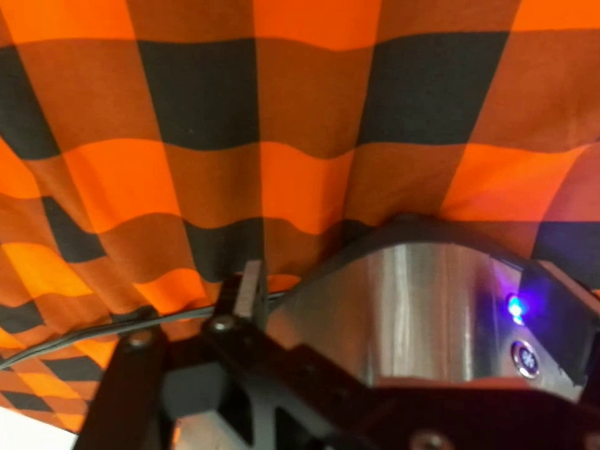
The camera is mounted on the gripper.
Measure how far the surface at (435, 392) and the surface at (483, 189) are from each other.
9.2 centimeters.
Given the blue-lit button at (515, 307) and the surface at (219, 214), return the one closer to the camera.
The blue-lit button at (515, 307).
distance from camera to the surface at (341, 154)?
15.9 centimeters.
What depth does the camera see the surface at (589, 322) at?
12.4 centimeters.
